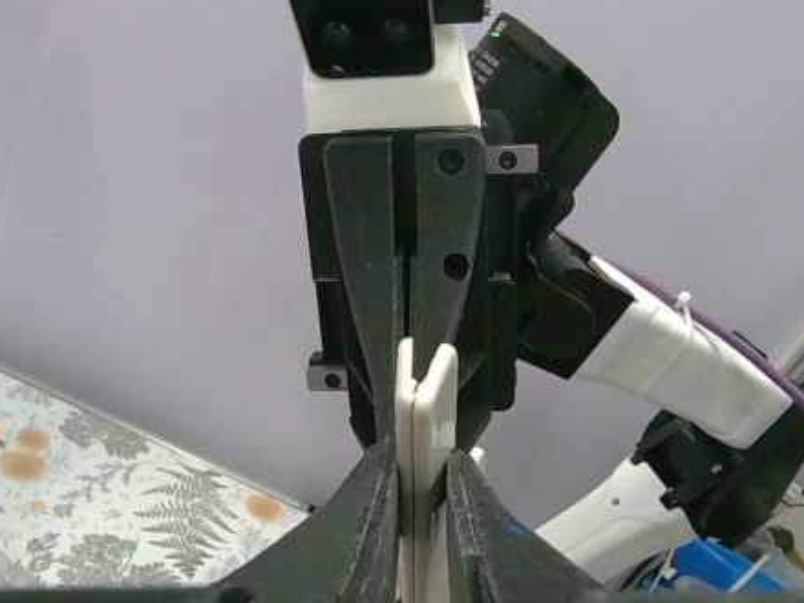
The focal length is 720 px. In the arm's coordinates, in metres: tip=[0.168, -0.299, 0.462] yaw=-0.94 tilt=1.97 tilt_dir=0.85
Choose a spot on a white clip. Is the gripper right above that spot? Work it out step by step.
White clip: at (424, 574)
Going straight down, the gripper lands: below the image
Offset right in the image ≈ 0.008 m
Offset up in the image ≈ -0.017 m, after correcting for the viewing angle (in raw pixels, the point is above the landing spot)
Image right, in the arm's axes = (cos(yaw), sin(yaw)) = (cos(-0.94), sin(-0.94)) = (0.590, -0.808)
Image up, in the arm's axes = (-sin(yaw), cos(yaw)) = (0.808, 0.590)
Move = offset right × image right + offset up × image up = 0.008 × (0.590, -0.808) + (-0.017) × (0.808, 0.590) = (-0.009, -0.016) m
New position = tip + move = (0.168, -0.299) + (-0.009, -0.016) = (0.159, -0.315) m
Length of the move = √((-0.009)² + (-0.016)²) = 0.018 m
Lined up (within 0.02 m)? 0.018 < 0.02, so yes
